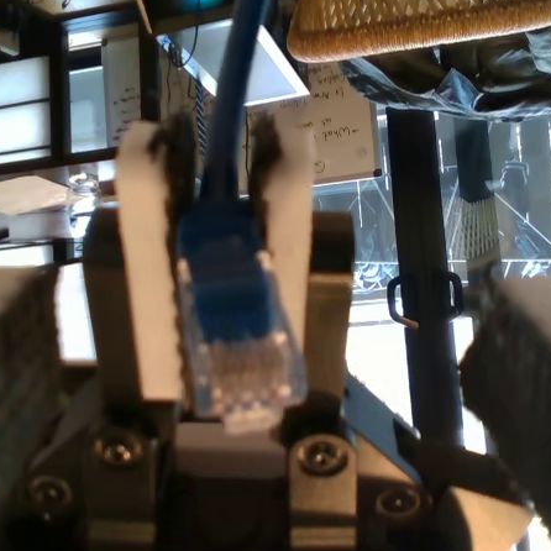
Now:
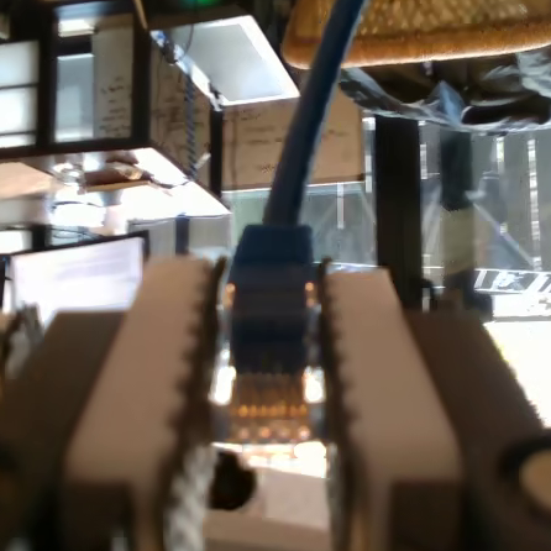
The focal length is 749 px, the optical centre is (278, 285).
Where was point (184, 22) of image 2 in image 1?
[189, 25]
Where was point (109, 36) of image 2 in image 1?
[117, 47]
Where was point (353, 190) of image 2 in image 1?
[371, 187]
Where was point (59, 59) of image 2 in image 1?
[70, 73]
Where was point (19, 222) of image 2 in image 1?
[40, 237]
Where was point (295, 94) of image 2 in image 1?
[305, 92]
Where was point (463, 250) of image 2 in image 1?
[487, 241]
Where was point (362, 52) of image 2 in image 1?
[367, 41]
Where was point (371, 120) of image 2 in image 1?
[384, 116]
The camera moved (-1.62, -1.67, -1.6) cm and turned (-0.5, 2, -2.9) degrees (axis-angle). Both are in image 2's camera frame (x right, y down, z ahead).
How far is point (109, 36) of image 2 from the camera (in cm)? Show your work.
Match in image 1: (117, 47)
Lens distortion: small
Without the rotation = (117, 47) rotated by (0.5, -2, 2.9) degrees = (102, 29)
Parallax in x = 102 - 109 = -7 px, too small to triangulate
Depth by eye ≈ 253.2 cm
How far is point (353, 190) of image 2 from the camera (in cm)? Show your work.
Match in image 1: (371, 187)
Lens distortion: small
Without the rotation = (371, 187) rotated by (0.5, -2, 2.9) degrees = (350, 185)
Parallax in y = 185 - 190 = -5 px, too small to triangulate
Depth by eye ≈ 264.8 cm
